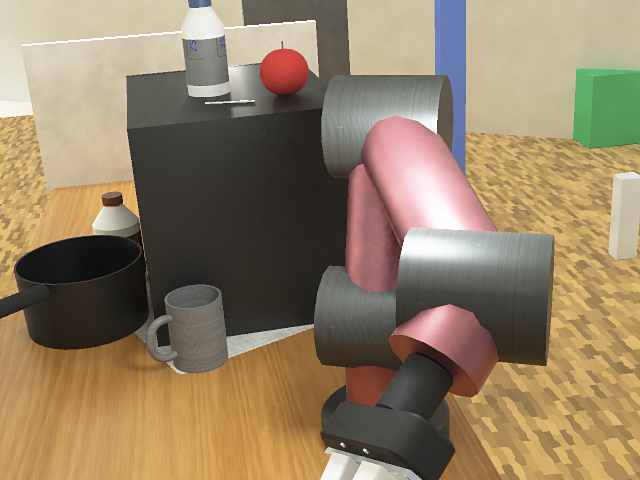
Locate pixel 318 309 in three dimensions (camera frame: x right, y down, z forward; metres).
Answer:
(-0.001, 0.067, 0.852)

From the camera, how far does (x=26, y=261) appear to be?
1220 millimetres

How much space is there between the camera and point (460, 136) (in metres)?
2.709

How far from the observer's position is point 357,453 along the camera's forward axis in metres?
0.649

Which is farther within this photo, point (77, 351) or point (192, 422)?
point (77, 351)

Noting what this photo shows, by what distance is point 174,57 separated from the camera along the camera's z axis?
5.762 feet

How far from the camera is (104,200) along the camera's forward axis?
1288 millimetres

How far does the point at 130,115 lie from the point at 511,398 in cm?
143.4

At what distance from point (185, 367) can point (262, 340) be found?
11.5cm

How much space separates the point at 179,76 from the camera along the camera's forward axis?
4.339 ft

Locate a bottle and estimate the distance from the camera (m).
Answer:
(204, 51), 1.156 m

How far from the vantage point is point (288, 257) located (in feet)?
3.745

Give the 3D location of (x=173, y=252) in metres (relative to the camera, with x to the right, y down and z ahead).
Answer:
(-0.184, 0.016, 1.107)

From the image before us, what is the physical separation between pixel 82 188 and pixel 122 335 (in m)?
0.701

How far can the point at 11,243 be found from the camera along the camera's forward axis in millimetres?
3437

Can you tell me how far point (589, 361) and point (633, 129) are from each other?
2103 millimetres

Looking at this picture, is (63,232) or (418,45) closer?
(63,232)
